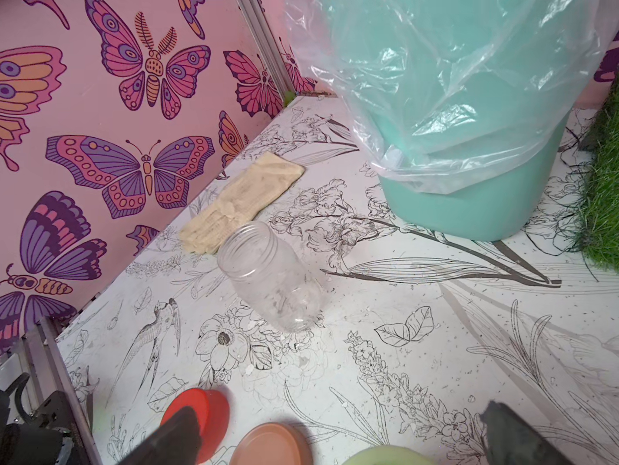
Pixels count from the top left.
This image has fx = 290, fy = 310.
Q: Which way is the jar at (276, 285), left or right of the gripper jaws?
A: Left.
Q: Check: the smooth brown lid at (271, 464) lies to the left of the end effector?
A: Yes.
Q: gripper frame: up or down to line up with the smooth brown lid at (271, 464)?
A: Down.
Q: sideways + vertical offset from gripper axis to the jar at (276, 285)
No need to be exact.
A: Left by 7 cm, down by 7 cm.
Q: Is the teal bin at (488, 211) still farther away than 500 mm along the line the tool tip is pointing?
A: No.
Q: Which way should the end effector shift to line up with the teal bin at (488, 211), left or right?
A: Right.
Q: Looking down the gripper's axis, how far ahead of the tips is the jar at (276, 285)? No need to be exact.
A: Approx. 19 cm.
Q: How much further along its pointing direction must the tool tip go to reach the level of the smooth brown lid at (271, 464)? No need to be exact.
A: Approx. 10 cm.
